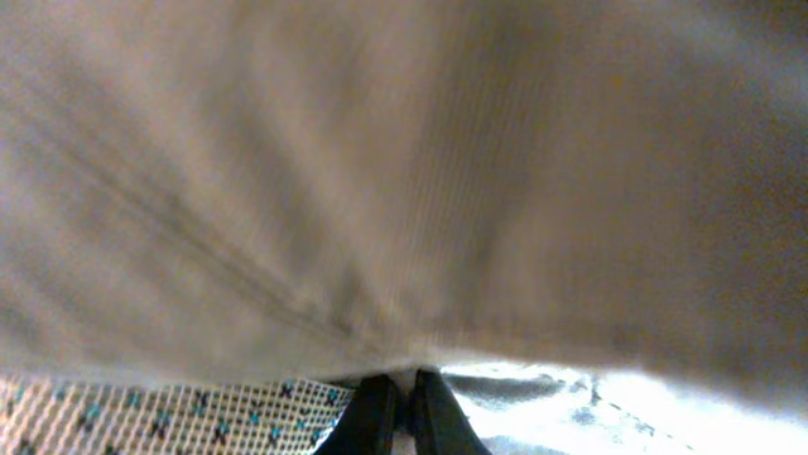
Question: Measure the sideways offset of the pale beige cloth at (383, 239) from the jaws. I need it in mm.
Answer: left by 5

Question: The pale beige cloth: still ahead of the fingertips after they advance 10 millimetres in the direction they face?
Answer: yes

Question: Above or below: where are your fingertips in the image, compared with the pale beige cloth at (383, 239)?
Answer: below

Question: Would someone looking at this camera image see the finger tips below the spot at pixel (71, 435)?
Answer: no

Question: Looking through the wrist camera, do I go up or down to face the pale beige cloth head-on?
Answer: up

